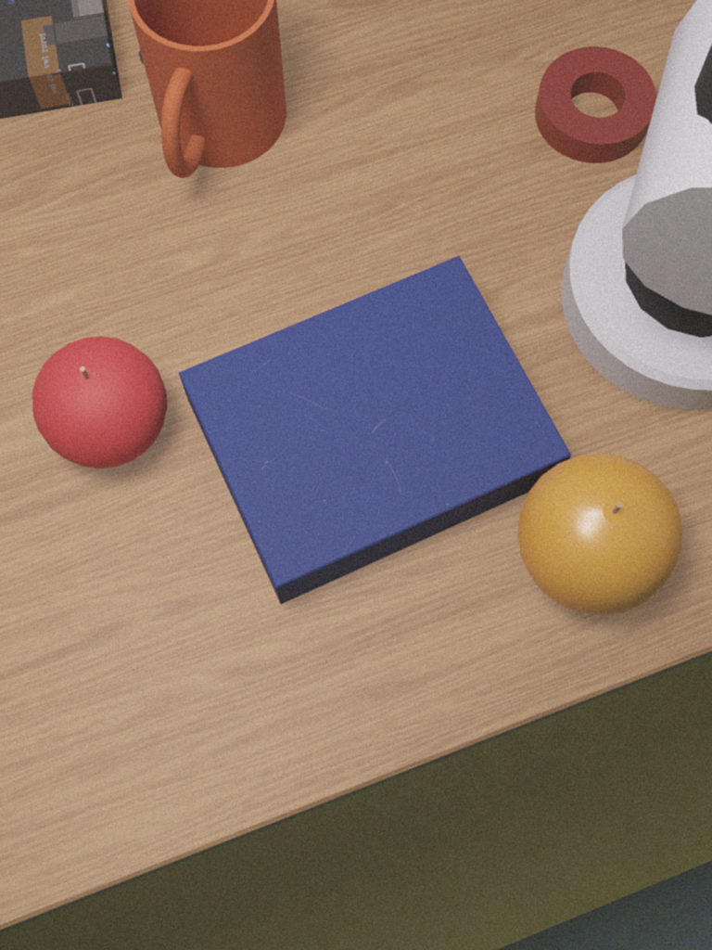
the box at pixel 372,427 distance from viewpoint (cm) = 59.1
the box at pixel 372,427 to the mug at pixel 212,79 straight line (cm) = 20.3
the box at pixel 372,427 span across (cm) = 16.4
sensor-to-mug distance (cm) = 61.1
